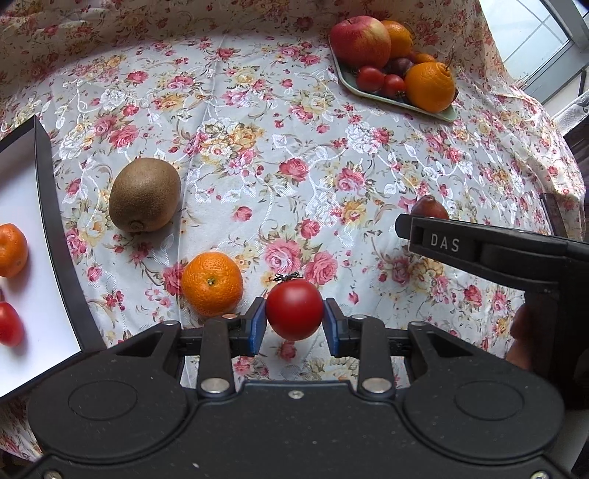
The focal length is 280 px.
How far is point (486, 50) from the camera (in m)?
0.378
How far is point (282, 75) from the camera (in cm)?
26.9
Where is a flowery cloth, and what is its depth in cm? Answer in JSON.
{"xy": [299, 173], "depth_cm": 23.0}
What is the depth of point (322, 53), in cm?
29.9
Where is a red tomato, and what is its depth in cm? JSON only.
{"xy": [293, 303], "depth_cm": 13.5}
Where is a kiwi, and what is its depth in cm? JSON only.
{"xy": [144, 200], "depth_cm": 15.2}
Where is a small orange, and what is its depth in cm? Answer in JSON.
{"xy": [211, 283], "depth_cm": 15.4}
